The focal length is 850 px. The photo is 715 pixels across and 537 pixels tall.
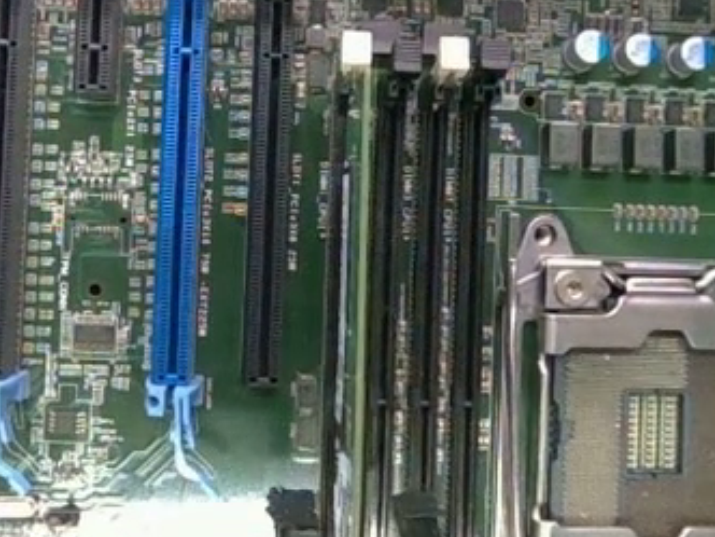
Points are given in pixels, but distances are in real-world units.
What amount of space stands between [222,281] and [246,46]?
5.7cm

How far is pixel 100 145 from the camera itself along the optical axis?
0.647 feet

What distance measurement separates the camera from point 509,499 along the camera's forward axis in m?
0.21

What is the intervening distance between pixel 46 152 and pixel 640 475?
0.16 meters

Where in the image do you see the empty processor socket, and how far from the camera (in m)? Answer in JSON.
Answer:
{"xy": [657, 419], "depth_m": 0.214}

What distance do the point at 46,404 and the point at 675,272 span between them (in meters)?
0.15

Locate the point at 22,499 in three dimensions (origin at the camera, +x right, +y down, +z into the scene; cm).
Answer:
(-7.9, 5.4, 19.9)

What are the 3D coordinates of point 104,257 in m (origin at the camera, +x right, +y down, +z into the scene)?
(-0.060, -0.003, 0.199)

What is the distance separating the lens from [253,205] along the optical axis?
20.0 cm

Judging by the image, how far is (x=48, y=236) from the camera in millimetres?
197

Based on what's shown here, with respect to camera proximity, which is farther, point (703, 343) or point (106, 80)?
point (703, 343)

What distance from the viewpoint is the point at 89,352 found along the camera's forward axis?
19.9cm

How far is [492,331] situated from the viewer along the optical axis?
8.22 inches

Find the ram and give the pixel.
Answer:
(356, 324)

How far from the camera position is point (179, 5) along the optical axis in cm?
18.9

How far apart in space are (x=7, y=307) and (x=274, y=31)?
0.291 feet

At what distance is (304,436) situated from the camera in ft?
0.68
